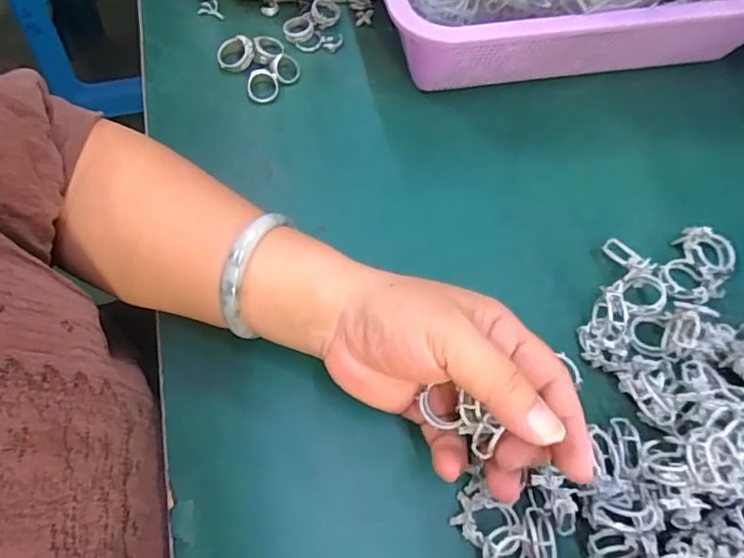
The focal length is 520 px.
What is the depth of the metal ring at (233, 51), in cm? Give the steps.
Edge pixels: (216, 53), (255, 53)
Actual span ≈ 3.0 cm
Apparent span = 255 − 216 = 39 px
Depth = focal length × actual span ÷ apparent span = 520 × 3.0 ÷ 39 = 40.0 cm
